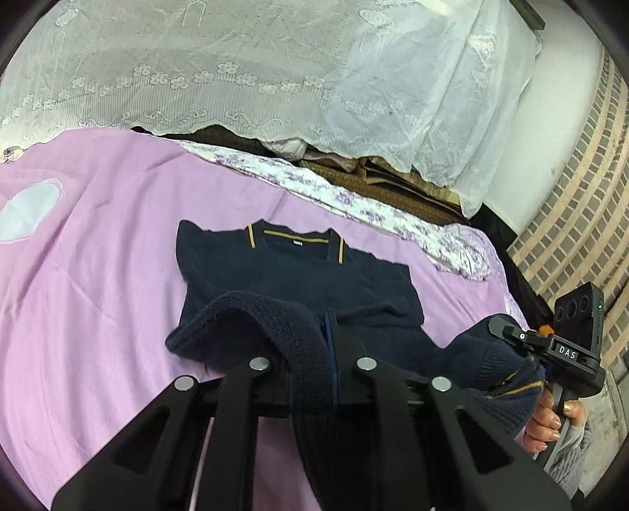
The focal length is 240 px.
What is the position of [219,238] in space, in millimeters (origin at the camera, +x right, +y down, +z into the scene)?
(-124, -26, 308)

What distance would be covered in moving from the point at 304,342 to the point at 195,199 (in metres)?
0.35

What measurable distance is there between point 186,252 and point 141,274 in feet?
0.20

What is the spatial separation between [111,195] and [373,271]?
0.43 meters

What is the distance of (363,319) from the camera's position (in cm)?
29.1

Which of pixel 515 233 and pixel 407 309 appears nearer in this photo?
pixel 407 309

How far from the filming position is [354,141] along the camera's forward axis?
0.59 metres

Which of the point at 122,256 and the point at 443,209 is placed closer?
the point at 122,256

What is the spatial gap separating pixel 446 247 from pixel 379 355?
416 mm

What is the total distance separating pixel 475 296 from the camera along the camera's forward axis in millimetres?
476

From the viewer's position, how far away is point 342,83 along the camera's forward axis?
1.591 ft

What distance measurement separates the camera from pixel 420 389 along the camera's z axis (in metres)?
0.07

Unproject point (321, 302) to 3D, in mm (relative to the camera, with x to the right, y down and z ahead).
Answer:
(11, 52, 277)

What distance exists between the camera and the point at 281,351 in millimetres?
85

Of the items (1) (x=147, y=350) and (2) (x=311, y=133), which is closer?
(1) (x=147, y=350)

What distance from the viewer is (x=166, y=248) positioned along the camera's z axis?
0.26m

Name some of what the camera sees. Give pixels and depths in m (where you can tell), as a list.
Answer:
- navy cardigan (299, 275): 0.310 m
- white lace cover (275, 71)
- pink bedsheet (98, 295)

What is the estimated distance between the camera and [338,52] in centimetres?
43.2
